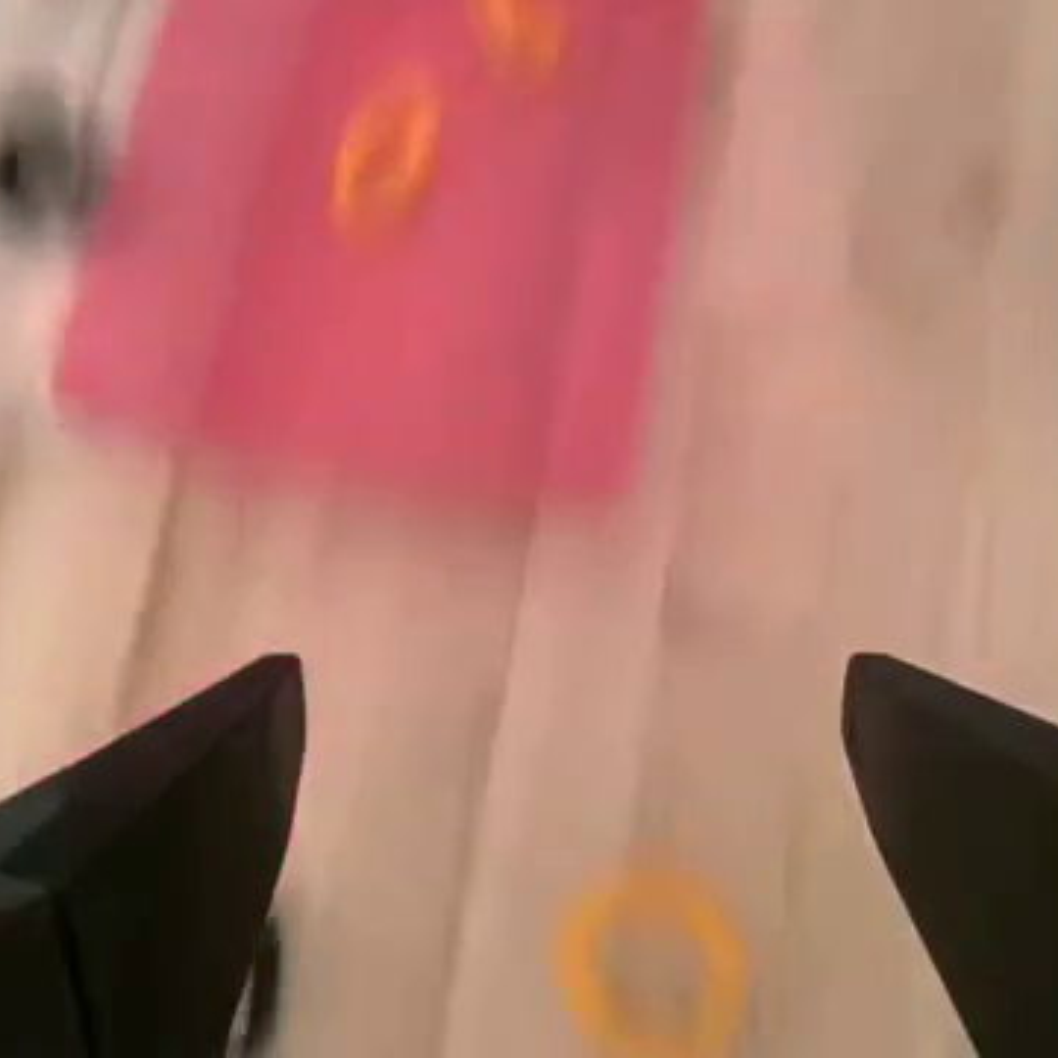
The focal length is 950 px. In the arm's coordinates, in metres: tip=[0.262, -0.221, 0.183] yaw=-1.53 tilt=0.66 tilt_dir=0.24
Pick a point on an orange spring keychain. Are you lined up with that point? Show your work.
Orange spring keychain: at (650, 956)
Spot straight below the gripper: (628, 782)
Error right in the image: about 0.005 m
Error up in the image: about -0.050 m
Image right, in the arm's axes = (cos(yaw), sin(yaw)) = (cos(-1.53), sin(-1.53)) = (0.041, -0.999)
Image up, in the arm's axes = (-sin(yaw), cos(yaw)) = (0.999, 0.041)
Move = error right * image right + error up * image up = 0.005 * (0.041, -0.999) + (-0.050) * (0.999, 0.041) = (-0.050, -0.007) m
Goal = tip + move = (0.262, -0.221) + (-0.050, -0.007) = (0.212, -0.228) m
Length of the move = sqrt((-0.050)^2 + (-0.007)^2) = 0.050 m
Lined up (within 0.02 m)? 0.050 >= 0.02, so no
